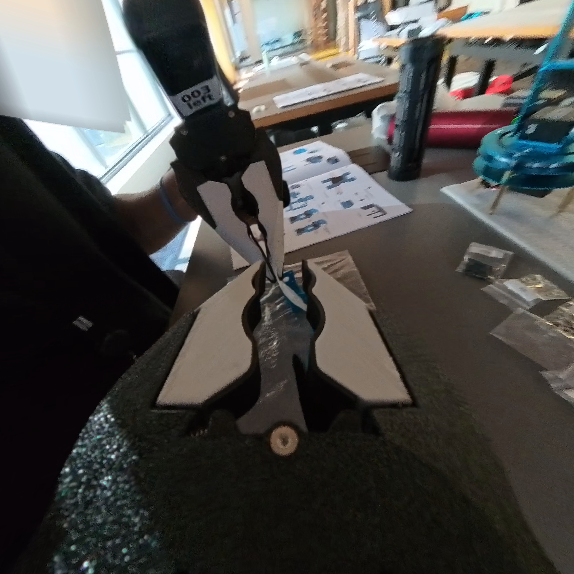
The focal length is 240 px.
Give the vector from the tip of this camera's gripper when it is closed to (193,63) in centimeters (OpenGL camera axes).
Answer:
(-6.2, 13.4, -0.8)

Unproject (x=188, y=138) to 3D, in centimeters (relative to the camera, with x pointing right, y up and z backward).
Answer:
(-8.4, 12.7, -20.6)

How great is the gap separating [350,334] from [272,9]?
7294mm

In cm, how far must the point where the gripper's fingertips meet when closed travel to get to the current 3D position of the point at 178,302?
24.1

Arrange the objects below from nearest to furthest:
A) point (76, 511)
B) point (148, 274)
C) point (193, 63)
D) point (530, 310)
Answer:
point (76, 511) → point (193, 63) → point (530, 310) → point (148, 274)

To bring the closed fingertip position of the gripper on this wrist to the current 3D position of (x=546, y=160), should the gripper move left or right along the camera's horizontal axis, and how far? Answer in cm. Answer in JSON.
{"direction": "right", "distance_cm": 27.6}

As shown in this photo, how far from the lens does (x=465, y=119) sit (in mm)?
431

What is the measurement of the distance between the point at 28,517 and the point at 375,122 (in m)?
0.787

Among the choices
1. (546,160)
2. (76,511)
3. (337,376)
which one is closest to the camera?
(76,511)

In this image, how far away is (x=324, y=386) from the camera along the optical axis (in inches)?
2.73

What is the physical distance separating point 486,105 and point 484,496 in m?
0.843

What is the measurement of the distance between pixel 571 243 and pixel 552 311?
10.7cm

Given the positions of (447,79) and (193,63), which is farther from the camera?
(447,79)

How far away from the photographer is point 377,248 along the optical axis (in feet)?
1.079

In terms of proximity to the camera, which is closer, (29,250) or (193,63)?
(193,63)

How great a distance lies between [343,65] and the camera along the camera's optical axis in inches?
55.80

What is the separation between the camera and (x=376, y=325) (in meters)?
0.087

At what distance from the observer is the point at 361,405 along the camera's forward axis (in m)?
0.062

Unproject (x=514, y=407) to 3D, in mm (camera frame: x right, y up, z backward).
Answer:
(171, -90, -182)

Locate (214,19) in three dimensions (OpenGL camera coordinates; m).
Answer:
(-1.280, 4.722, -4.253)

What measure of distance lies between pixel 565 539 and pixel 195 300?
0.368 metres

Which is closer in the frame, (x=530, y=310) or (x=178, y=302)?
(x=530, y=310)

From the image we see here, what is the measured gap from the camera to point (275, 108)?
3.347 ft

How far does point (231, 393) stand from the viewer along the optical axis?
6.6cm

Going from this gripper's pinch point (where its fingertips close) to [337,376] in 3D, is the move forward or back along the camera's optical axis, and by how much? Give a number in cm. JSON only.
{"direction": "back", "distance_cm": 8.3}

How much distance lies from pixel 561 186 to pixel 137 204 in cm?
52.5

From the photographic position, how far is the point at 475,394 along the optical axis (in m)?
0.192
